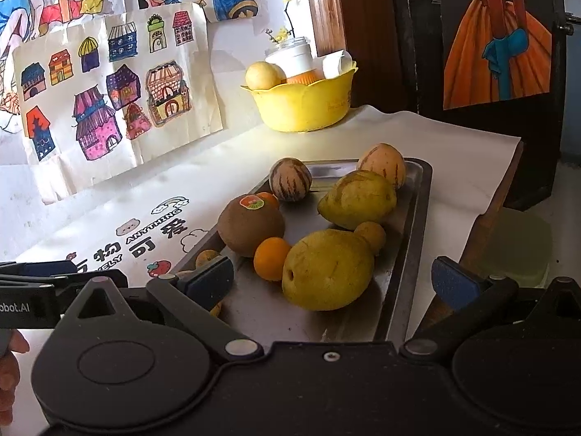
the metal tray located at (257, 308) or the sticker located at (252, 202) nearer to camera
The metal tray
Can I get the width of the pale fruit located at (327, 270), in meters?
Around 0.056 m
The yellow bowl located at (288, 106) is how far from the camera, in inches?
Around 19.1 in
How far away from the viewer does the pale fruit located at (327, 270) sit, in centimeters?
Around 17.6 cm
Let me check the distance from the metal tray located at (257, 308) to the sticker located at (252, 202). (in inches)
Around 3.6 in
